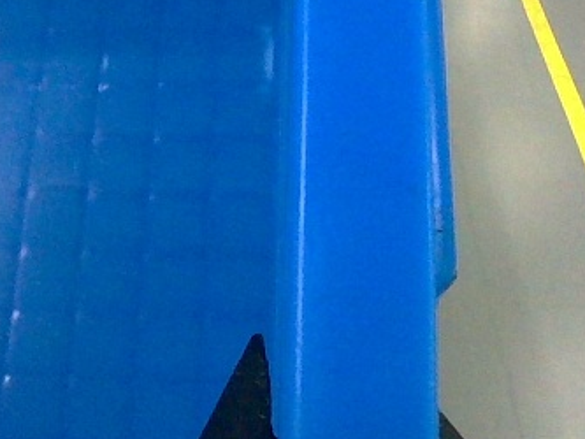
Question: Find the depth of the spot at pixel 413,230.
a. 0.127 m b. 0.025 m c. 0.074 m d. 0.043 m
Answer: c.

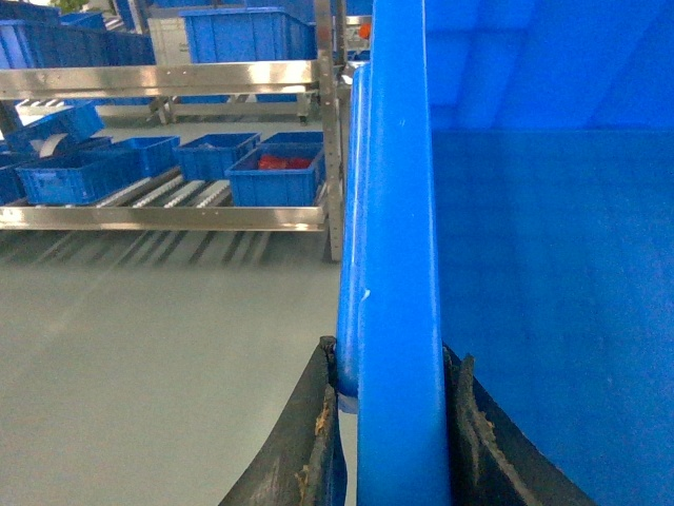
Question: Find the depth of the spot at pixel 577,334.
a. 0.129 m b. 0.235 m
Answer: b.

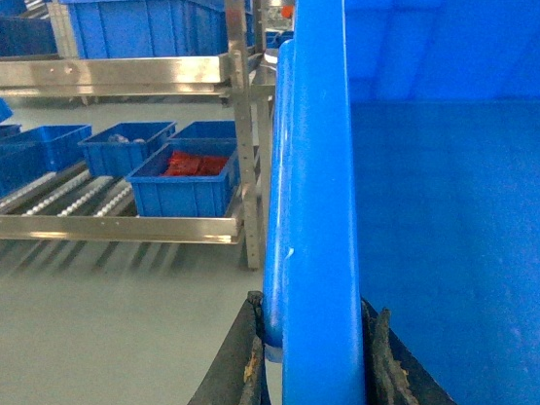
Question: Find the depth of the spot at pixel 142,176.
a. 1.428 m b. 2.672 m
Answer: a.

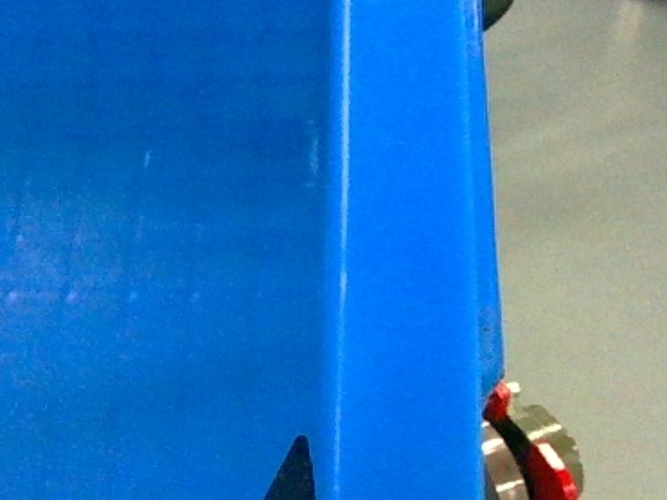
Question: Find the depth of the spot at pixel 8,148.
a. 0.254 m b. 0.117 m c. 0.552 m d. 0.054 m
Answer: a.

